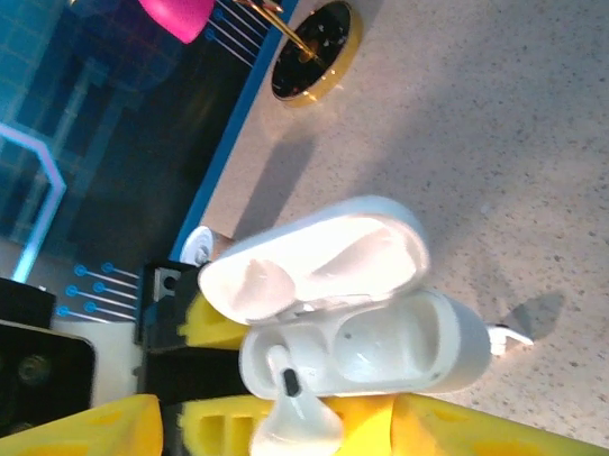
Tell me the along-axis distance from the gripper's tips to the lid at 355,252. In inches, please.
0.5 inches more.
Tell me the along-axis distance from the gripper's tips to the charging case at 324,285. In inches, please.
0.6 inches more.
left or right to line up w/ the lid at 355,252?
Going by the photo, right.
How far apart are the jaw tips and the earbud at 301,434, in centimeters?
My estimate: 0.6 centimeters.
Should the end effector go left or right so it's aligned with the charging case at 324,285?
Right, no doubt.
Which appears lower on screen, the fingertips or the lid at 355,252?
The fingertips are lower in the image.
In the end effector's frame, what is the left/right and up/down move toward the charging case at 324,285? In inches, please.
Move 0.4 inches right and 0.9 inches up.
